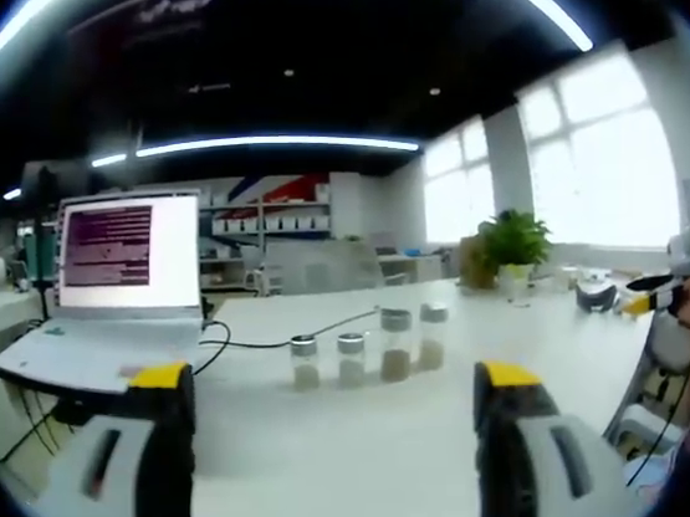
Operator: From where the camera stands, is the spot at [362, 180] or the laptop at [118, 293] closer?
Robot: Closer: the laptop at [118, 293]
Operator: Is the spot at [308, 271] farther from the camera than the spot at [338, 221], or is it the other way around?
Robot: The farther one is the spot at [338, 221].
Operator: Which has more distance from the camera: the spot at [358, 230] or the spot at [391, 341]?
Robot: the spot at [358, 230]
Operator: Straight-line distance, the spot at [308, 271] to the laptop at [118, 293]?
Robot: That's roughly 1.3 m.
Operator: What is the Euclidean distance between the spot at [238, 196] and the spot at [253, 203]?
Robot: Best guess: 0.4 m.
Operator: Determine whether the spot at [238, 196] is positioned at a distance of less than 10 m from the camera.
Robot: Yes
